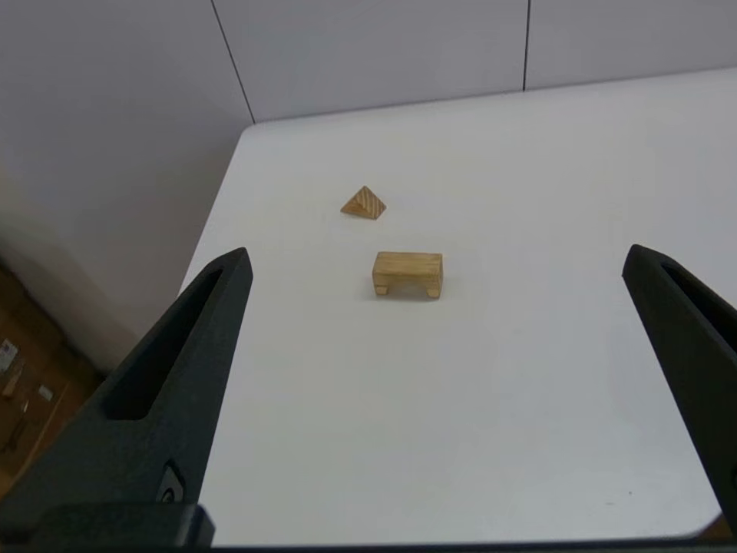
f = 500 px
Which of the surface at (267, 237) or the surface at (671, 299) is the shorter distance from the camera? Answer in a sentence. Between the surface at (267, 237) and the surface at (671, 299), the one that comes first in depth is the surface at (671, 299).
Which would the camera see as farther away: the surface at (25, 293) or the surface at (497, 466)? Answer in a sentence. Comparing the surface at (25, 293) with the surface at (497, 466), the object at greater depth is the surface at (25, 293).
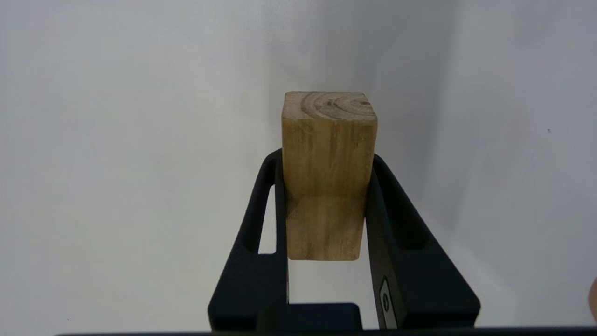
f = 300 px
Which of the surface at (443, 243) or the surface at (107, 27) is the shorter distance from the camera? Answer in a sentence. Between the surface at (443, 243) and the surface at (107, 27), the one that comes first in depth is the surface at (107, 27).
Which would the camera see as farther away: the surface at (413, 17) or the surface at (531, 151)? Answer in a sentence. Comparing the surface at (413, 17) with the surface at (531, 151), the object at greater depth is the surface at (531, 151).
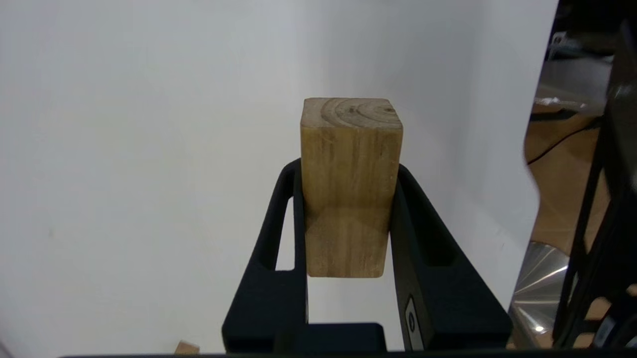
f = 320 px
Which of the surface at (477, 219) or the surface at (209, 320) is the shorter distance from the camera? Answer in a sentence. Between the surface at (477, 219) and the surface at (209, 320), the one that comes first in depth is the surface at (477, 219).
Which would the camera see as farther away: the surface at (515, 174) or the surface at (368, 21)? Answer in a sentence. Comparing the surface at (515, 174) with the surface at (368, 21), the object at greater depth is the surface at (515, 174).
